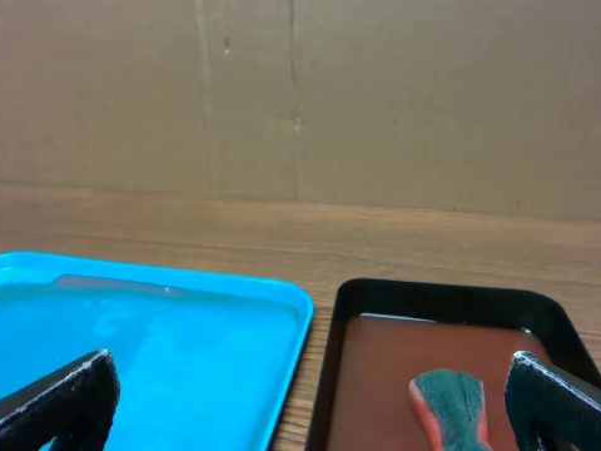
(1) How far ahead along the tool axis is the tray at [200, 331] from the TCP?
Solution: 22.8 cm
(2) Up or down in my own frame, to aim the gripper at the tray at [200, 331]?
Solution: down
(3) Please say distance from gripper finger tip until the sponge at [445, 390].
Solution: 21.5 cm
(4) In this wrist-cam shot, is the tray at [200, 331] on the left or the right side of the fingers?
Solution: left
